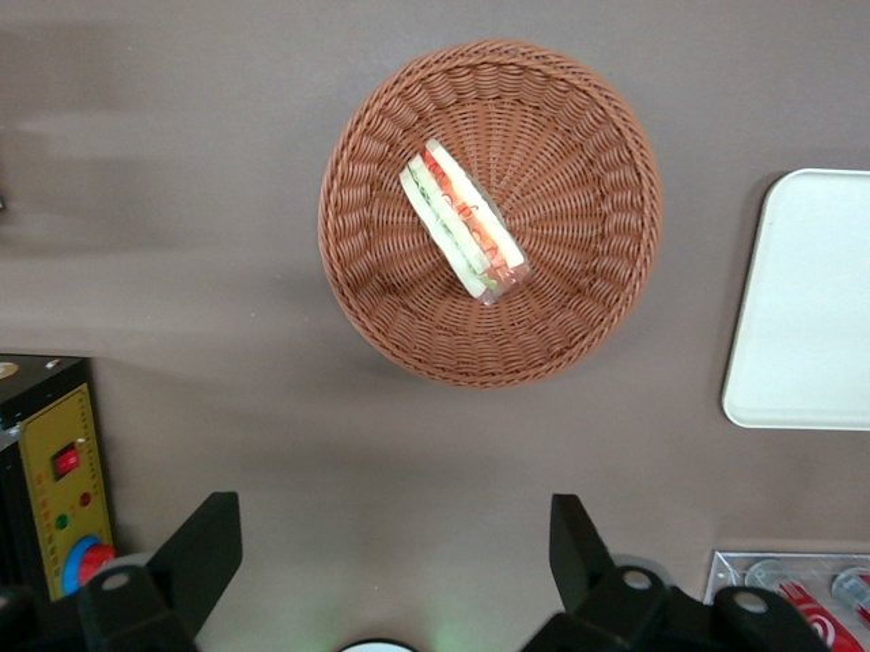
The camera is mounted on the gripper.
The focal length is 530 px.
The planar move that aligns the end effector with the reddish-brown wicker basket located at (526, 118) is 92 millimeters right and 189 millimeters up.
In the pointing direction, the distance still to close between the jaws and the reddish-brown wicker basket located at (526, 118) is 336 millimeters.
